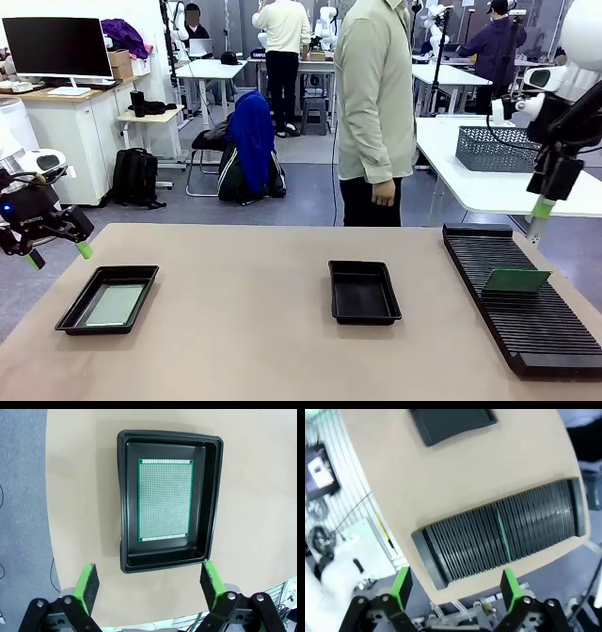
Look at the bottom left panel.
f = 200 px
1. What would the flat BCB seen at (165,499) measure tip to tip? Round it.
About 12 cm.
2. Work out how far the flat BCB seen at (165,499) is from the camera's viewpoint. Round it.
About 27 cm.
